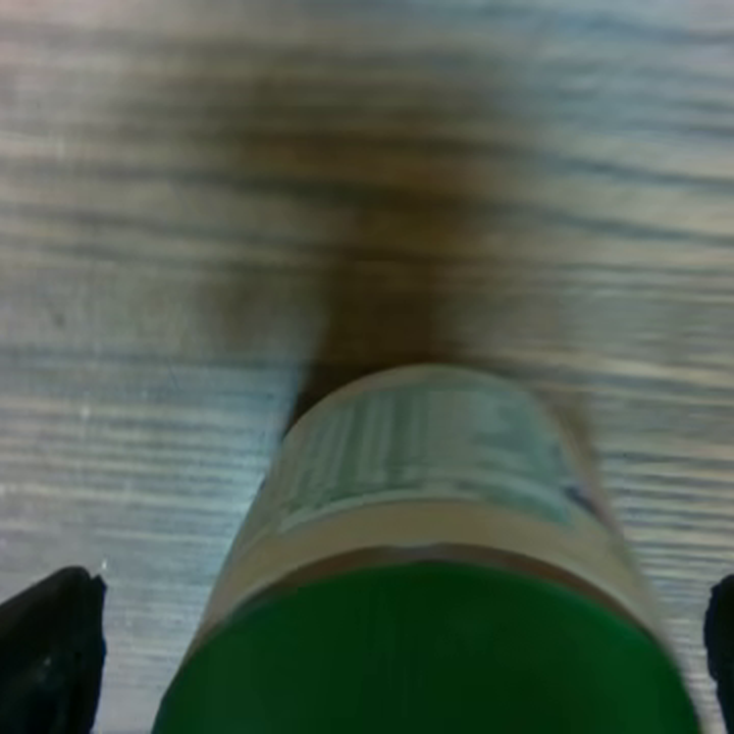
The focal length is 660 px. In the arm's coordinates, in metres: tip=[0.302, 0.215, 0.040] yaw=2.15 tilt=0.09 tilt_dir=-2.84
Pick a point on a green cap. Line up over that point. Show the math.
Green cap: pixel (439, 645)
Spot straight below the gripper: (417, 461)
Gap right in the image ≈ 0.001 m
Gap up in the image ≈ 0.021 m, ignoring height (the point only appears below the landing spot because of the viewpoint)
Image right, in the arm's axes = (cos(yaw), sin(yaw)) = (cos(2.15), sin(2.15)) = (-0.547, 0.837)
Image up, in the arm's axes = (-sin(yaw), cos(yaw)) = (-0.837, -0.547)
Move = gap right * image right + gap up * image up = 0.001 * (-0.547, 0.837) + 0.021 * (-0.837, -0.547) = (-0.018, -0.011) m
Target = tip + move = (0.302, 0.215) + (-0.018, -0.011) = (0.284, 0.204) m
Length of the move = sqrt((-0.018)^2 + (-0.011)^2) = 0.021 m
Lined up before moving (within 0.02 m)? 0.021 >= 0.02, so no
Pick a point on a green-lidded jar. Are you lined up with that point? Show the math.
Green-lidded jar: pixel (431, 604)
Spot straight below the gripper: (417, 461)
Gap right in the image ≈ 0.000 m
Gap up in the image ≈ 0.022 m, ignoring height (the point only appears below the landing spot because of the viewpoint)
Image right, in the arm's axes = (cos(yaw), sin(yaw)) = (cos(2.15), sin(2.15)) = (-0.547, 0.837)
Image up, in the arm's axes = (-sin(yaw), cos(yaw)) = (-0.837, -0.547)
Move = gap right * image right + gap up * image up = 0.000 * (-0.547, 0.837) + 0.022 * (-0.837, -0.547) = (-0.018, -0.012) m
Target = tip + move = (0.302, 0.215) + (-0.018, -0.012) = (0.284, 0.203) m
Length of the move = sqrt((-0.018)^2 + (-0.012)^2) = 0.022 m
Lined up (within 0.02 m)? 0.022 >= 0.02, so no
